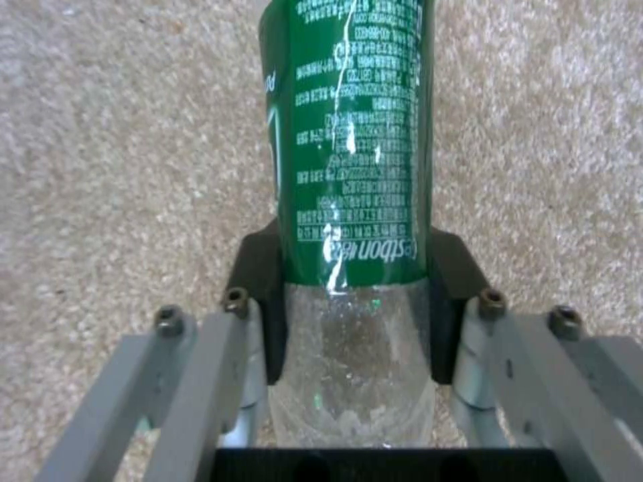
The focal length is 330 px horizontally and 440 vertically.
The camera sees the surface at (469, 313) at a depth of 0.082 metres.
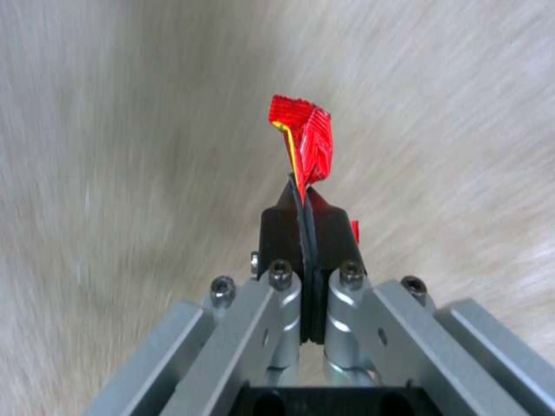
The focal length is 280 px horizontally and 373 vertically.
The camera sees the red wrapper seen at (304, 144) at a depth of 0.126 metres.
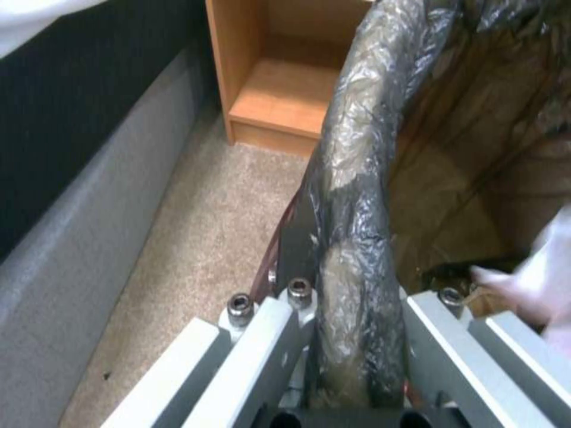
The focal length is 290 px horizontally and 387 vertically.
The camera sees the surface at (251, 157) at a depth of 0.604 metres.
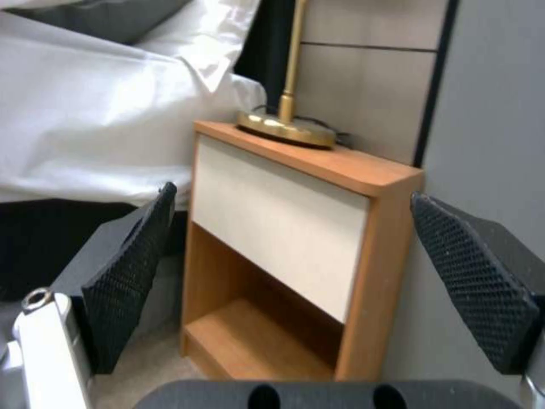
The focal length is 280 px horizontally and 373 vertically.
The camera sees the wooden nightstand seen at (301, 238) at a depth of 0.441 metres.
